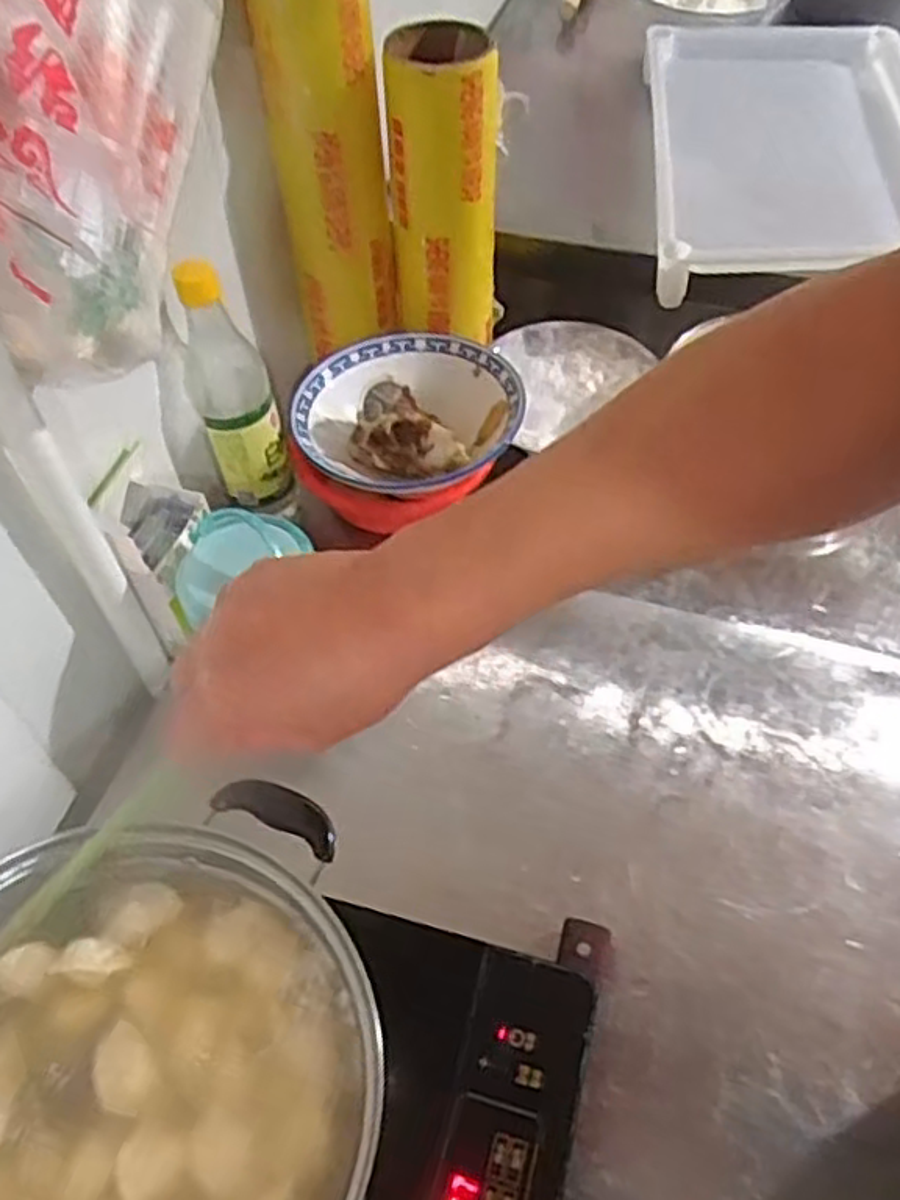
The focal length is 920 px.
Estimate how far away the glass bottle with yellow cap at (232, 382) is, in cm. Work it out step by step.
Endpoints: (182, 260), (273, 502)
True span ≈ 20.0 cm
Span in pixels = √((273 − 182)² + (502 − 260)²) = 259 px
Depth = focal length × true span / span in pixels = 920 × 20.0 / 259 = 71.0 cm
